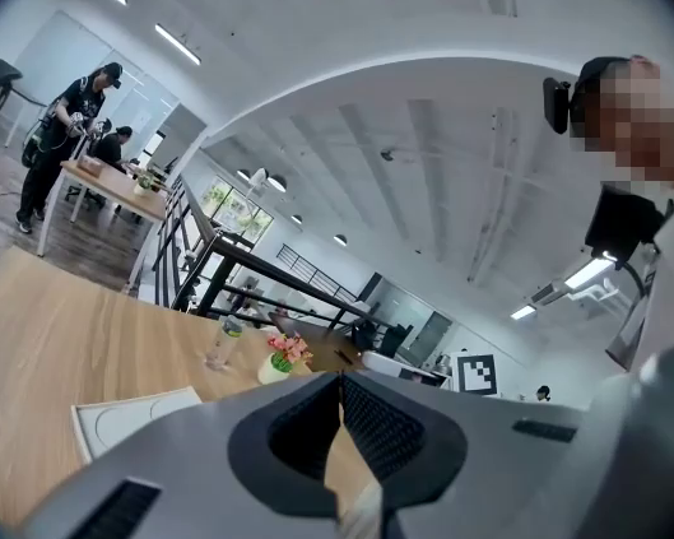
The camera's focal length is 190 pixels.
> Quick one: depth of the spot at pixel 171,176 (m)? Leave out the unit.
3.378
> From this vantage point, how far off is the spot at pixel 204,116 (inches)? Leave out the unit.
123.7
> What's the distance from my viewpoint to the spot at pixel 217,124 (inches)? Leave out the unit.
132.4
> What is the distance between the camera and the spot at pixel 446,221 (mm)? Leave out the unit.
3704
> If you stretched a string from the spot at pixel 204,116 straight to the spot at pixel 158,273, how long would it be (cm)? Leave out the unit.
410.9
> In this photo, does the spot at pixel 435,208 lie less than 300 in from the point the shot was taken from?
yes
